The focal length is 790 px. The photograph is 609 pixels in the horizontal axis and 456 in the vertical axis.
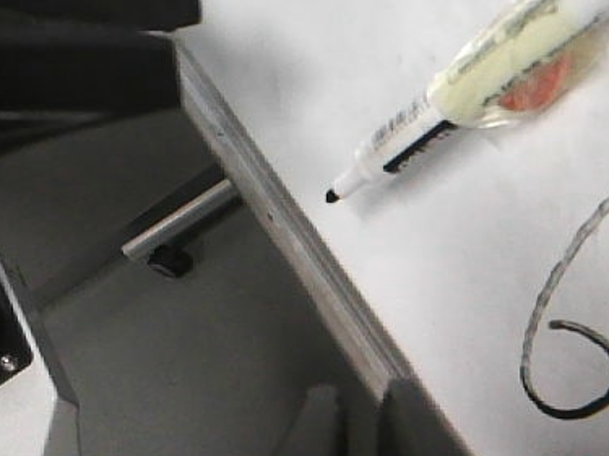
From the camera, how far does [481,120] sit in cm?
22.0

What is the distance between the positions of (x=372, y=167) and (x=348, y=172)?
0.55 inches

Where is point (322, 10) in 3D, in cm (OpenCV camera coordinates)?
(0.7, -8.1, 29.5)

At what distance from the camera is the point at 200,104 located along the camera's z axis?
1.168 ft

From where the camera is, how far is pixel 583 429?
21.5 cm

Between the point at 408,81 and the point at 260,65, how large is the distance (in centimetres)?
8.5

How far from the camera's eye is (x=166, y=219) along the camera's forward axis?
139.8 cm

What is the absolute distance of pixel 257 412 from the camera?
50.55 inches

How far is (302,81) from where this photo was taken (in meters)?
0.30

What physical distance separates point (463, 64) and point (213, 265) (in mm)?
1222

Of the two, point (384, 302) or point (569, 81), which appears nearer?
point (569, 81)

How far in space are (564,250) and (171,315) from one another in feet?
4.06

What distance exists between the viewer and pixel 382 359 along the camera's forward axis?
272mm

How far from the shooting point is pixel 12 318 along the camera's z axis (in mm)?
457

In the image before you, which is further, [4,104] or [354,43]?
[354,43]

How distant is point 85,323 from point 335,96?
1.25 m

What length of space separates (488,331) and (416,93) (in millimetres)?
81

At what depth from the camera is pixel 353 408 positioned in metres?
0.28

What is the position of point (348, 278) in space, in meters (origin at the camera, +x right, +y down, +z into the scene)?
(0.016, 0.018, 0.287)

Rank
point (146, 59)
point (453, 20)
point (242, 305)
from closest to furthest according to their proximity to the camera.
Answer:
point (146, 59), point (453, 20), point (242, 305)

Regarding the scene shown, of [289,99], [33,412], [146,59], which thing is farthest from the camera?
[33,412]

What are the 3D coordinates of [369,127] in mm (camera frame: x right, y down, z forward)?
(23, -35, 276)
